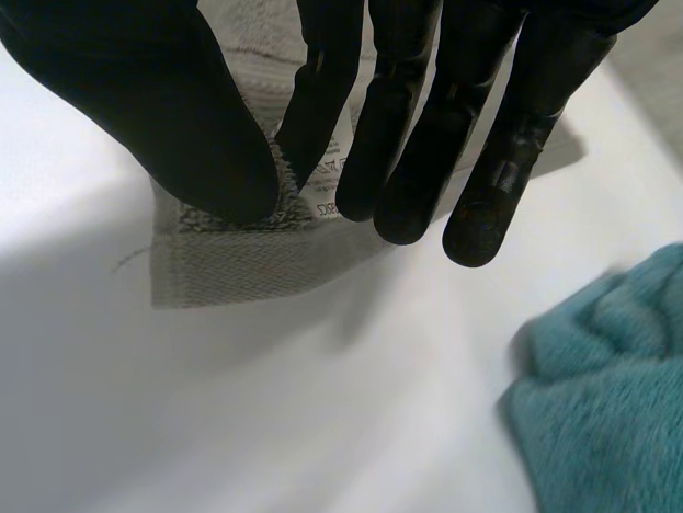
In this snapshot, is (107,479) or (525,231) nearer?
(107,479)

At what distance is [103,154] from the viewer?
16.7 cm

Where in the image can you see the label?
(327,192)

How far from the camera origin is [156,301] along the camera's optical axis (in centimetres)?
15.4

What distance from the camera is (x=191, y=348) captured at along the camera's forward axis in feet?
0.502

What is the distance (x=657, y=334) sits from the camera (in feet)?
0.597

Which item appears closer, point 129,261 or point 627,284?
point 129,261

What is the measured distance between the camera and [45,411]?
0.128m

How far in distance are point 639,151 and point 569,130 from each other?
0.157 metres

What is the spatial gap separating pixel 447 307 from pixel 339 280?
0.205 ft

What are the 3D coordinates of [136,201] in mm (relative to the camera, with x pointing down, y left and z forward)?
(-21, 79, 165)

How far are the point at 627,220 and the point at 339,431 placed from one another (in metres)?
0.354

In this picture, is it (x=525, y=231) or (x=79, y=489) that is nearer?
(x=79, y=489)

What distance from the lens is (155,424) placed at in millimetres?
139

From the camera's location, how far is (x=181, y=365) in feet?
0.491

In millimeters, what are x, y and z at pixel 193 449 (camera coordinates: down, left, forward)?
(64, 49, 142)

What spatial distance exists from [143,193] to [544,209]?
26.8cm

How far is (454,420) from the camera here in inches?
7.65
